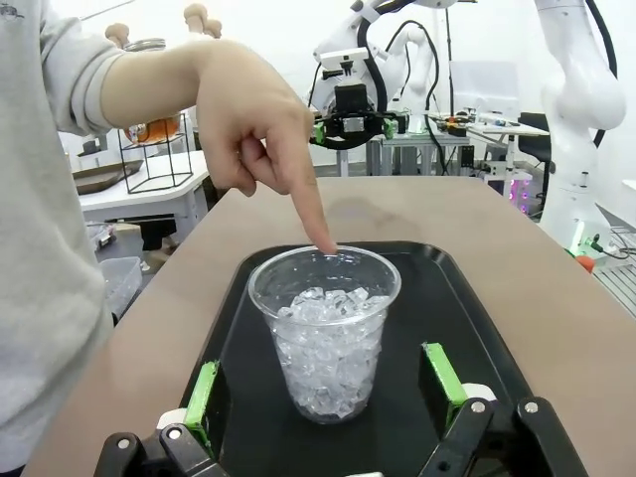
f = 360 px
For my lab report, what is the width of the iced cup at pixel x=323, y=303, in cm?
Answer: 7.4 centimetres
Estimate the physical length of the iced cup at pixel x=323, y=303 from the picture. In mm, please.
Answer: 115 millimetres
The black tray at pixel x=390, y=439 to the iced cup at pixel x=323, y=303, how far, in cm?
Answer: 11.1 centimetres
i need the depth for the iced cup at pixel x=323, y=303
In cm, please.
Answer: 22.6 centimetres
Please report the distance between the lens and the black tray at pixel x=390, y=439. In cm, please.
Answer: 23.2 centimetres
